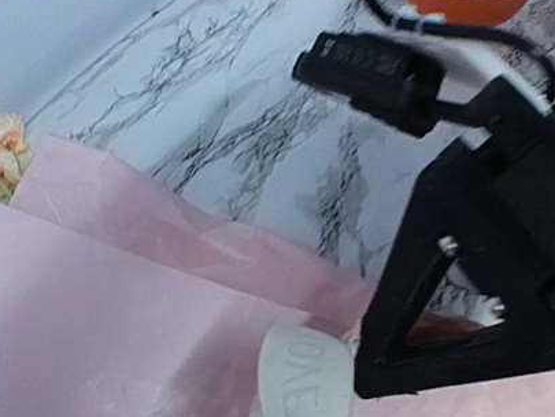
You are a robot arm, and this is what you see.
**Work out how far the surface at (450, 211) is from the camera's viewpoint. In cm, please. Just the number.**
11.6

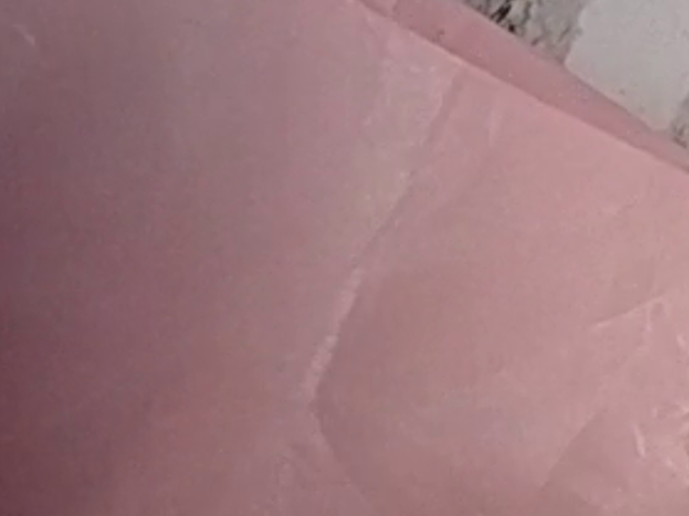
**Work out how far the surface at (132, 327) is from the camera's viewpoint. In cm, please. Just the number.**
10.8

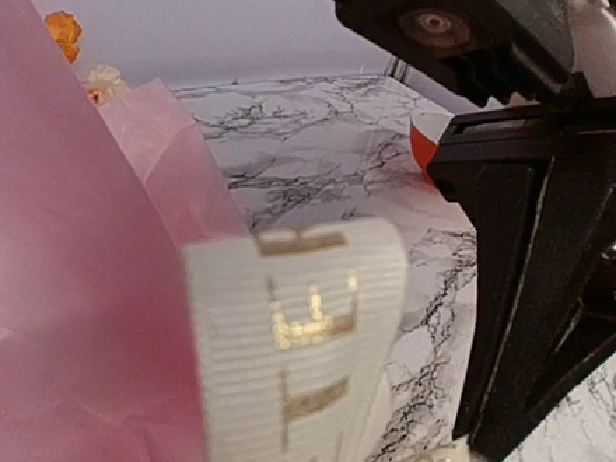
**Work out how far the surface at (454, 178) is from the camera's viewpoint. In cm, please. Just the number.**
15.1

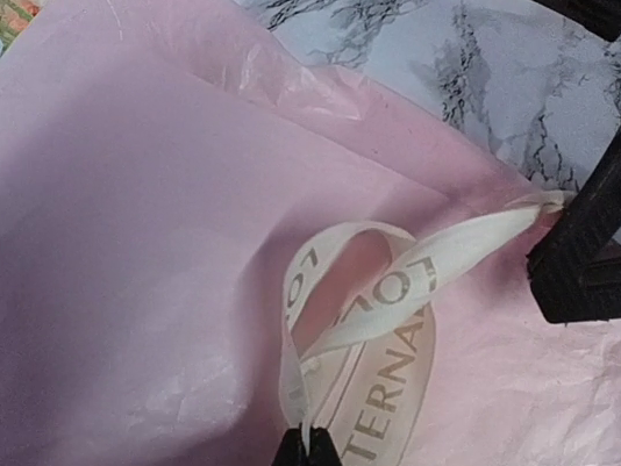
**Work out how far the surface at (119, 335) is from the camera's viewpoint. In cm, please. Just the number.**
12.6

